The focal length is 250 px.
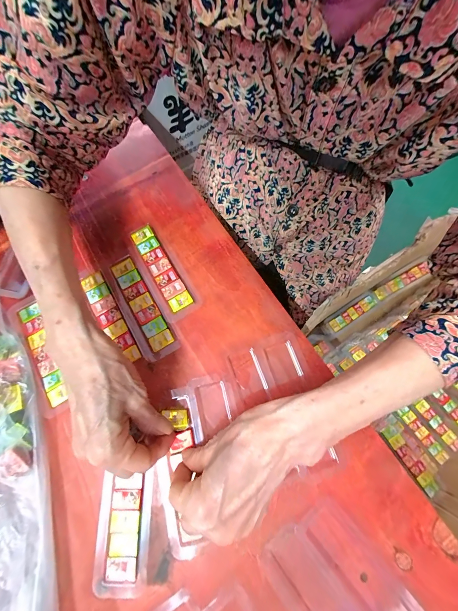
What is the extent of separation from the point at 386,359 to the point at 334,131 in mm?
211

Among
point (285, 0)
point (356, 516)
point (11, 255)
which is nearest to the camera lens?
point (285, 0)

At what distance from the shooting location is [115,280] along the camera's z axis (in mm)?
290

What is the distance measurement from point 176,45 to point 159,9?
0.03 meters

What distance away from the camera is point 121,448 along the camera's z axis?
177 millimetres

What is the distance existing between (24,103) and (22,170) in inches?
2.04

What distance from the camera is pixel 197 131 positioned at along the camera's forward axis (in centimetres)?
73.2

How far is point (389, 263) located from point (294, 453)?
309 mm

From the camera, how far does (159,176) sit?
13.33 inches

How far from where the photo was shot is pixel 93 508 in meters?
0.23

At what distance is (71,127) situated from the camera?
221 mm

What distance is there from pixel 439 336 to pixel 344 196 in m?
0.22

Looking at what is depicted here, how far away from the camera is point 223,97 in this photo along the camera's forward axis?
0.827 feet

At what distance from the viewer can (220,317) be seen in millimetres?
282

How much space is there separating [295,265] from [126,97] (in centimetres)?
29.4

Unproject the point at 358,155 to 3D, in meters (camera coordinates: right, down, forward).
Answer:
(0.132, -0.153, 0.251)

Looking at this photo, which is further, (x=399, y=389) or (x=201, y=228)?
(x=201, y=228)

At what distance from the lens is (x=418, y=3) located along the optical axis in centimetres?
13.4

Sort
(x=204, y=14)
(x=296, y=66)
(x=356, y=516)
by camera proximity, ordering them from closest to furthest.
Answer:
(x=204, y=14), (x=296, y=66), (x=356, y=516)

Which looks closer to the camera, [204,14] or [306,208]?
[204,14]

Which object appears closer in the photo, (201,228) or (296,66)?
(296,66)

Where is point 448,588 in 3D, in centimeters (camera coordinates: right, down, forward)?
(18.9, 24.4, 21.2)

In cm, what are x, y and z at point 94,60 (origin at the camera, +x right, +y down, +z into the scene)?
(-10.7, -19.4, 19.4)
